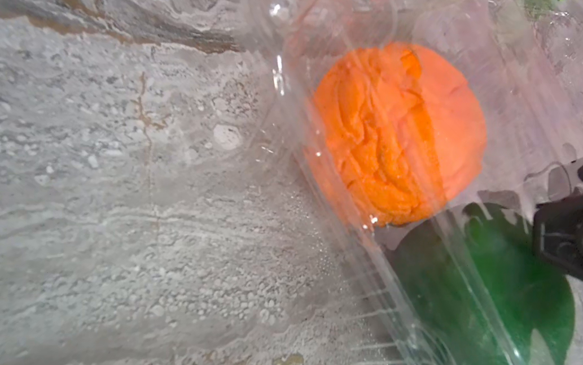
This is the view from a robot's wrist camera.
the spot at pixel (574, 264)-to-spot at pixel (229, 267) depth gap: 4 centimeters.
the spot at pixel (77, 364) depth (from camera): 11 centimeters.
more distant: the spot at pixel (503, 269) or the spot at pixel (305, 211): The spot at pixel (305, 211).
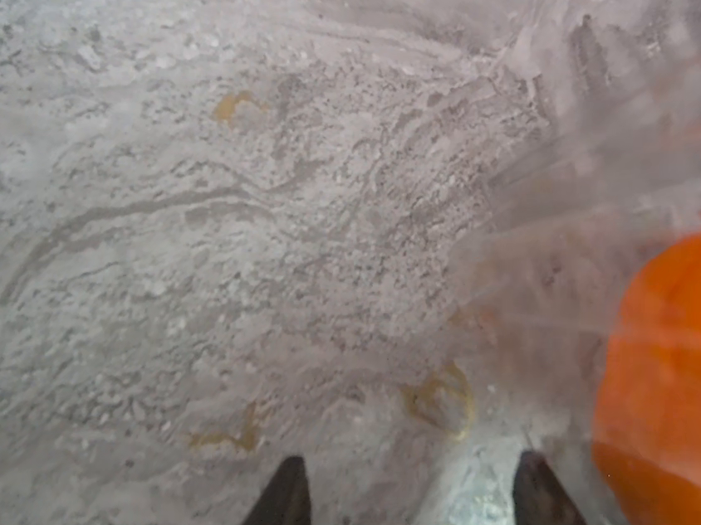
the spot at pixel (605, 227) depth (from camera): 13 centimeters.
